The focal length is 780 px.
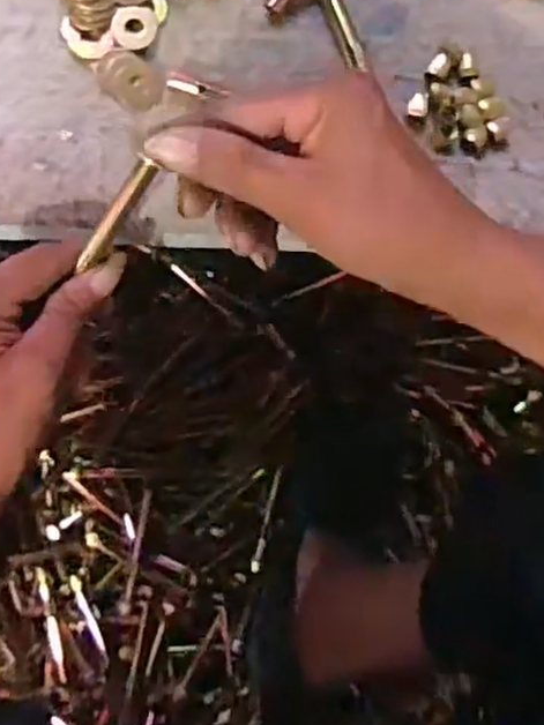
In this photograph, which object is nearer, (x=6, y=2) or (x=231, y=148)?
(x=231, y=148)

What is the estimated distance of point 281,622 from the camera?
74.2cm

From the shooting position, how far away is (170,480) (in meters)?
0.717

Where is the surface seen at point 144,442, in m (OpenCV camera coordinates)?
(-0.113, 0.066, 0.707)

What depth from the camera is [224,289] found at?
2.317 feet

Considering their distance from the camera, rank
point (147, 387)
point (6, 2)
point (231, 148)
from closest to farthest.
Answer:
point (231, 148), point (6, 2), point (147, 387)

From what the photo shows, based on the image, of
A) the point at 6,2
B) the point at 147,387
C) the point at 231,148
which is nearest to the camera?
the point at 231,148

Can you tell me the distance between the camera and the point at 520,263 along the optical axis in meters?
0.293

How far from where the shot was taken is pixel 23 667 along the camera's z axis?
2.435 ft

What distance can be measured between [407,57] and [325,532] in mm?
450

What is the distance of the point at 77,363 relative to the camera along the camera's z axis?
68.1 cm

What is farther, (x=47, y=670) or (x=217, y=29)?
(x=47, y=670)

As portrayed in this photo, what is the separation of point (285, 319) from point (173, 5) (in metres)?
0.363

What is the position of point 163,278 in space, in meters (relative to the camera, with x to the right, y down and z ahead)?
(-0.098, -0.077, 0.692)

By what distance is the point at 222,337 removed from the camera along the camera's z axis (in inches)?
28.10

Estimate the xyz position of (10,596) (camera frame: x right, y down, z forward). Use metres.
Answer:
(-0.236, 0.202, 0.740)

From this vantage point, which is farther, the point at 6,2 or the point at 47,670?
the point at 47,670

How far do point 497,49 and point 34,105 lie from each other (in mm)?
261

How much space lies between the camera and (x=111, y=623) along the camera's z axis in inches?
28.87

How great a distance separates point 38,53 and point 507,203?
0.851ft

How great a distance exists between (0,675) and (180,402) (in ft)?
0.920

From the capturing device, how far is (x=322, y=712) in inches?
29.52

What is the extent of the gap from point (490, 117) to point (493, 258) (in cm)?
15.6
